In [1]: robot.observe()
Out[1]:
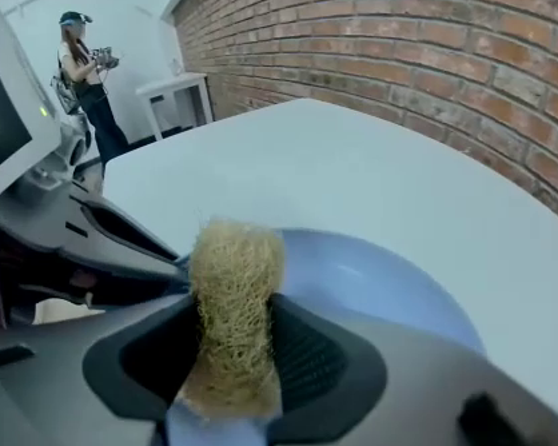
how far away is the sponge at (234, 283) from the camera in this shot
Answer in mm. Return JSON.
{"result_mm": 91}
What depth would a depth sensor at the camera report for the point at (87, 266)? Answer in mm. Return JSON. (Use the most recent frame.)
{"result_mm": 61}
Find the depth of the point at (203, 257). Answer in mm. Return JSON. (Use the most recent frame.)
{"result_mm": 89}
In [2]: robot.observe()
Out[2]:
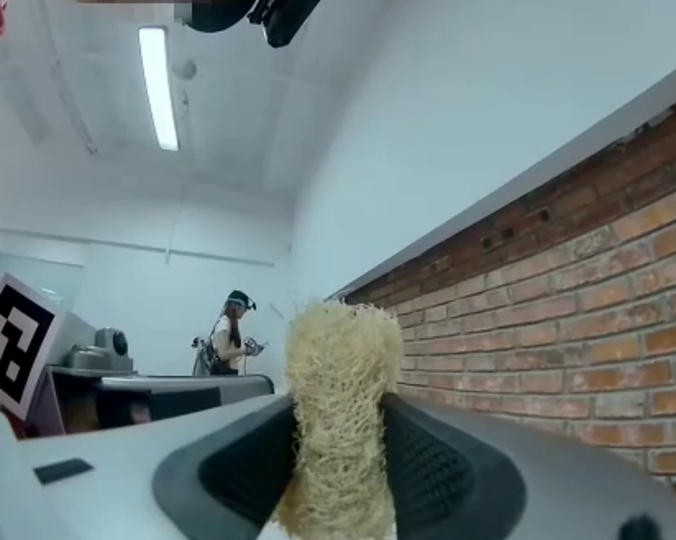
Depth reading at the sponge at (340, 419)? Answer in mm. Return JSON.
{"result_mm": 94}
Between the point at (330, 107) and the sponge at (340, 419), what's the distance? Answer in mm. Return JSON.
{"result_mm": 2470}
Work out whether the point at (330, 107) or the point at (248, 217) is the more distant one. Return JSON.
{"result": "point at (248, 217)"}
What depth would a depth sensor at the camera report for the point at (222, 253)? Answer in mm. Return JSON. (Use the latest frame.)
{"result_mm": 2801}
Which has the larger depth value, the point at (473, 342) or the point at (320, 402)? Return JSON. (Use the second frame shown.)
{"result": "point at (473, 342)"}
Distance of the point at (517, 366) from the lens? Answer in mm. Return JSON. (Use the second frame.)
{"result_mm": 543}
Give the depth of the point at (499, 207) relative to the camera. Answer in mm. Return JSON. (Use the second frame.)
{"result_mm": 611}
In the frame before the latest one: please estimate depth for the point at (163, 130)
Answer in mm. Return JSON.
{"result_mm": 2265}
